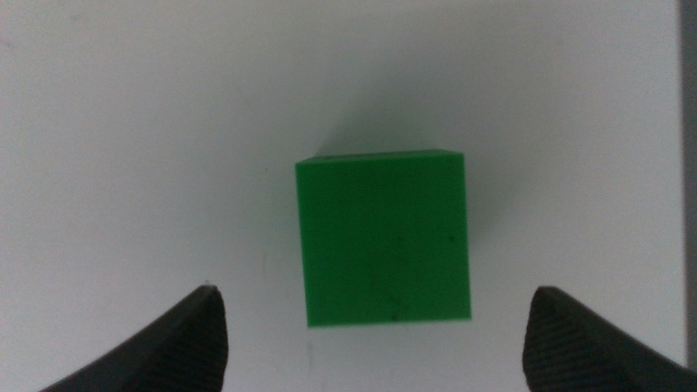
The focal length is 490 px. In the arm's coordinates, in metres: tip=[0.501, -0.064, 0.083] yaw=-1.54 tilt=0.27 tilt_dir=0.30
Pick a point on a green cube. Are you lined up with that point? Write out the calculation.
Green cube: pixel (383, 240)
Where the gripper would land: (378, 290)
Offset right in the picture ≈ 0.001 m
Offset up in the picture ≈ 0.016 m
Picture right, in the arm's axes = (cos(yaw), sin(yaw)) = (cos(-1.54), sin(-1.54)) = (0.031, -1.000)
Picture up, in the arm's axes = (-sin(yaw), cos(yaw)) = (1.000, 0.031)
Move = offset right · picture right + offset up · picture up = 0.001 · (0.031, -1.000) + 0.016 · (1.000, 0.031) = (0.016, -0.001) m
Goal = tip + move = (0.501, -0.064) + (0.016, -0.001) = (0.517, -0.065) m
Length of the move = √(0.016² + (-0.001)²) = 0.016 m
Lined up (within 0.02 m)? 0.016 < 0.02, so yes
